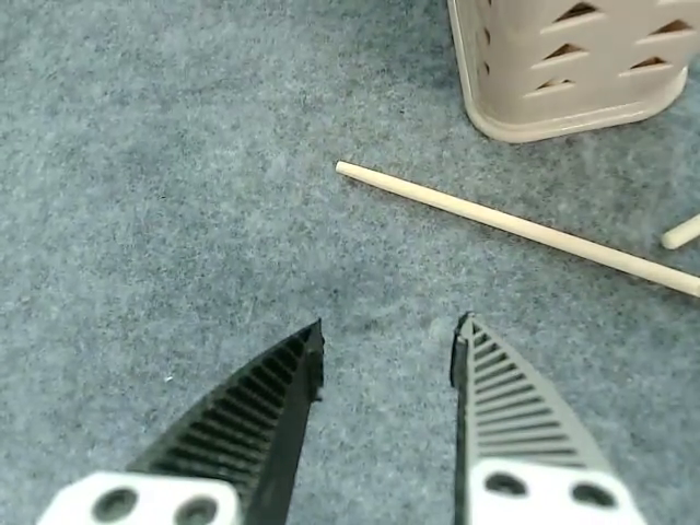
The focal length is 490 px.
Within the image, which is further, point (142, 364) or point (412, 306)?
point (142, 364)

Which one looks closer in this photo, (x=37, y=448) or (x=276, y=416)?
(x=276, y=416)

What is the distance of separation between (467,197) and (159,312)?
12.6cm

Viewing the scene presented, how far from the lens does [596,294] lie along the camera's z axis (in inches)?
6.28

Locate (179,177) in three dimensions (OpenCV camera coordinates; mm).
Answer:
(-70, -35, 203)

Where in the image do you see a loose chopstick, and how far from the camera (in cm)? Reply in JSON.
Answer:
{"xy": [514, 224], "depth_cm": 16.7}

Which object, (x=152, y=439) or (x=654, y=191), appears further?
(x=152, y=439)

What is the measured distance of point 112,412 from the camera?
0.191 meters

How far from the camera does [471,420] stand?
0.086 m

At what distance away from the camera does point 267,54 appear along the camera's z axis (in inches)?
8.09

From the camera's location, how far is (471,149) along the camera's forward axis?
17.8 centimetres

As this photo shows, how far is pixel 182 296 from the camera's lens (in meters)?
0.193

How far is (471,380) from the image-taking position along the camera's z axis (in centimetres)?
9.8

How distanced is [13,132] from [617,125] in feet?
0.836

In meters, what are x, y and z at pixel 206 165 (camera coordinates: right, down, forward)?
(-0.058, -0.040, 0.202)

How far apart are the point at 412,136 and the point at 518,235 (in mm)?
53

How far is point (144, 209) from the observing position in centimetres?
20.5

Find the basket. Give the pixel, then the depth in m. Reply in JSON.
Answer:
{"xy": [569, 77], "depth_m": 0.143}

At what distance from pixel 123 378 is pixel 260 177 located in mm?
95
